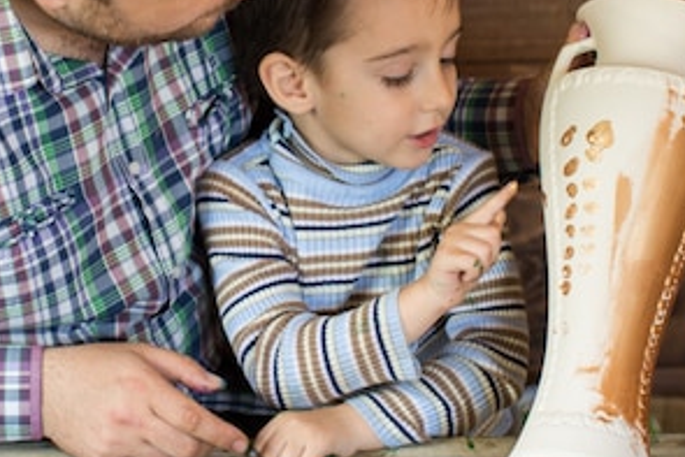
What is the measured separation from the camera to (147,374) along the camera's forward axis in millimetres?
1389

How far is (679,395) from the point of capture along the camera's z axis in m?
2.65

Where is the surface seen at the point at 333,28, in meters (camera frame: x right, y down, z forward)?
(-0.01, -0.21, 1.58)

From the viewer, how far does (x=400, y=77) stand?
1577 mm

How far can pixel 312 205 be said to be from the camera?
1.62 m

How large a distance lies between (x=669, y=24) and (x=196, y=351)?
26.4 inches

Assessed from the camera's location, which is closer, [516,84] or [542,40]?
[516,84]

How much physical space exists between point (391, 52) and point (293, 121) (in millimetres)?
150

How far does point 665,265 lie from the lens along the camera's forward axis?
1.27 m

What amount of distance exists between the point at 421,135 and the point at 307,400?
30 cm

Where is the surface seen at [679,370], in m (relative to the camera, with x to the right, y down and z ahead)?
(0.58, 0.24, 2.64)

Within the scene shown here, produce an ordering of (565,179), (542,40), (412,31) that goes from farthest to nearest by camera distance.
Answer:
(542,40)
(412,31)
(565,179)

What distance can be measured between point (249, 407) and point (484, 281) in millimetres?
312

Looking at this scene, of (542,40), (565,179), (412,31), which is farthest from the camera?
(542,40)

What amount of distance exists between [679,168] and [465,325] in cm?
41

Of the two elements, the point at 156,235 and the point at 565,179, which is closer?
the point at 565,179

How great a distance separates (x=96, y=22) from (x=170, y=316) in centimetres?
37

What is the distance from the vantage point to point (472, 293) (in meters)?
1.62

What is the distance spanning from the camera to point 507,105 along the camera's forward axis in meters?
1.81

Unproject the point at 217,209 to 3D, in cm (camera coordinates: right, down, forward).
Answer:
(-14, -2, 162)

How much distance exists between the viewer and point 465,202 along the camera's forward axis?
5.43 ft

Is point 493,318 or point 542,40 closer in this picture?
point 493,318

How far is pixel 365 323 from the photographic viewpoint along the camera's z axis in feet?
4.91
